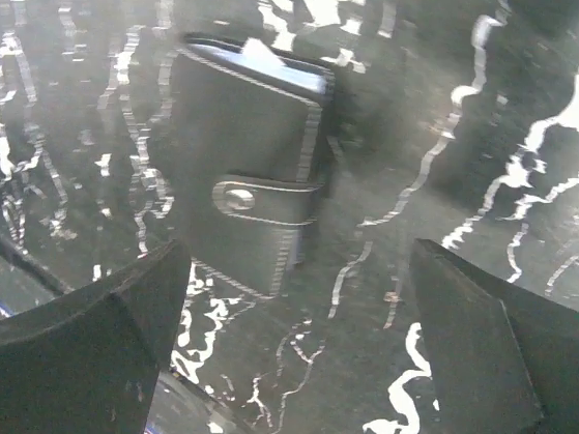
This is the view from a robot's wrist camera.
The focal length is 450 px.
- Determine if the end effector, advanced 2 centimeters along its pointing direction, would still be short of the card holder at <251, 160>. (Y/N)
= Y
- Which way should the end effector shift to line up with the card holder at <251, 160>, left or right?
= left
